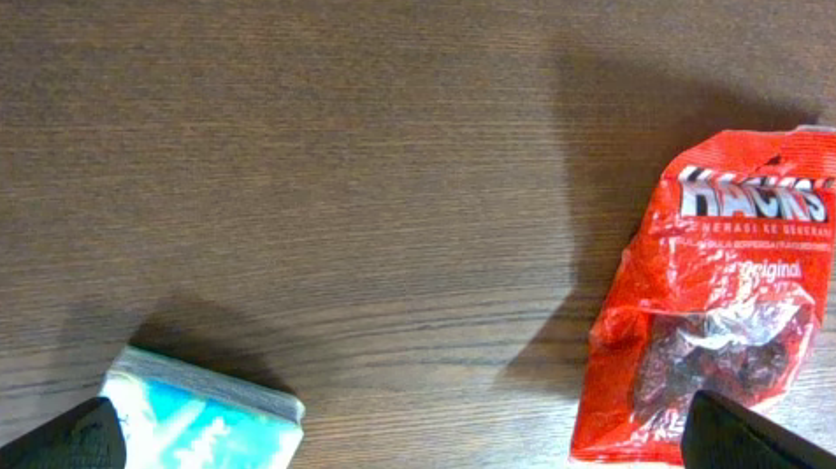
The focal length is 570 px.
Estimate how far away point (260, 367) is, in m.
0.235
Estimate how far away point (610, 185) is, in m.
0.248
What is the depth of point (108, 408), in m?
0.092
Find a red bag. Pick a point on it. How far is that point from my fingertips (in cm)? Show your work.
Where the fingertips would meet: pixel (401, 426), depth: about 9.5 cm
Red bag: pixel (712, 311), depth: about 23.3 cm
Forward = object depth - fingertip depth = 23.3 - 9.5 = 13.8 cm
Right of the fingertips: about 12.6 cm
Down from the fingertips: about 0.2 cm
Straight-line distance = sqrt(forward^2 + right^2 + down^2) = sqrt(13.8^2 + 12.6^2 + 0.2^2) = 18.7 cm
